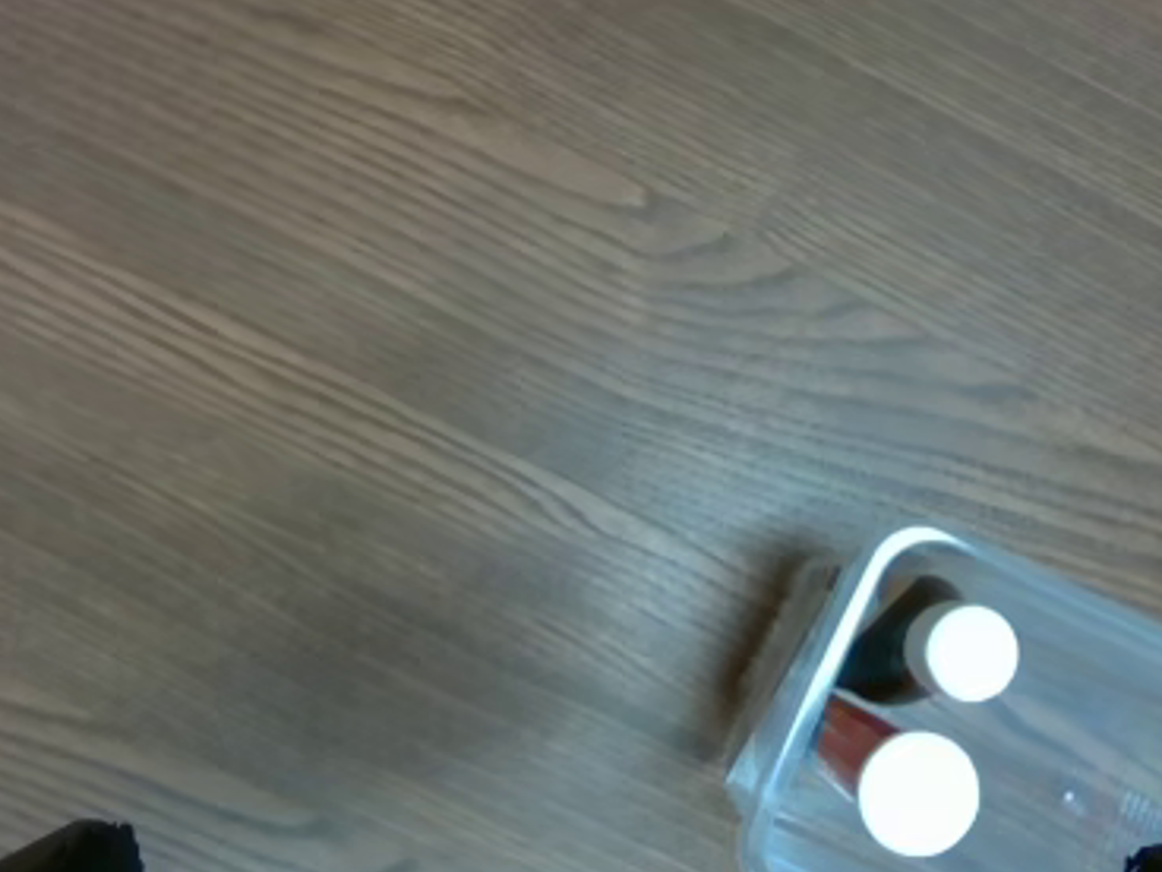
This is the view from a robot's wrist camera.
With respect to the white cap near (920, 781), the container near (1144, 744) is positioned to the right in the frame.
Pushing the container near (1144, 744) to the white cap near (920, 781) moves it, in depth from the camera, closer
